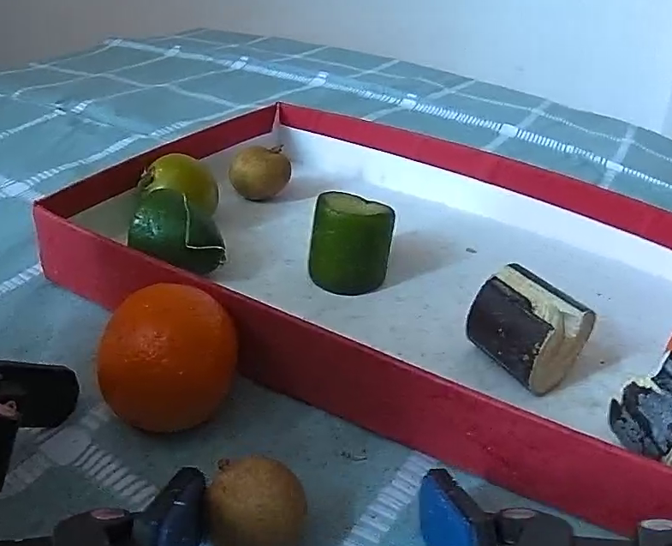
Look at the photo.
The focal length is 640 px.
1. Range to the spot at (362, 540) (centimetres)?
15.5 centimetres
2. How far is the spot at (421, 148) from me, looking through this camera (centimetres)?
34.4 centimetres
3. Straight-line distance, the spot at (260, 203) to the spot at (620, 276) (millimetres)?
183 millimetres
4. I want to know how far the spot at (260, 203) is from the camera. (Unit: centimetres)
32.1 centimetres
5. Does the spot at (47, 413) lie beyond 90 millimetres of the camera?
Yep
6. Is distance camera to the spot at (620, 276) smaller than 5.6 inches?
Nope
